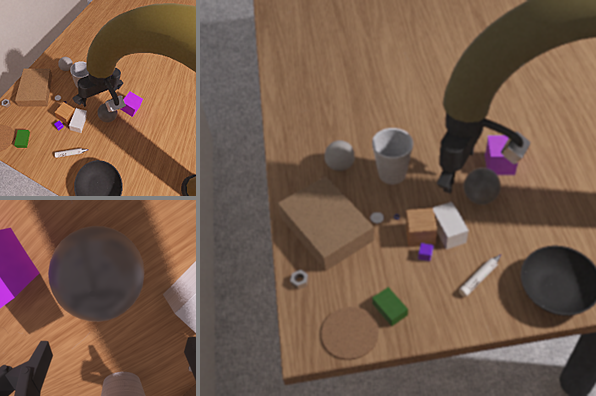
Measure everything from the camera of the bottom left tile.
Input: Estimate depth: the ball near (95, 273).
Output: Roughly 9.1 centimetres.
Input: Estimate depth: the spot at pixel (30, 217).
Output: Roughly 13.8 centimetres.
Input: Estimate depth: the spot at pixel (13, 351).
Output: Roughly 21.1 centimetres.
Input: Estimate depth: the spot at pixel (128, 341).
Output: Roughly 19.2 centimetres.
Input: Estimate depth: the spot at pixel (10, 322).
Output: Roughly 19.0 centimetres.
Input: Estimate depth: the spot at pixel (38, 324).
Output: Roughly 18.8 centimetres.
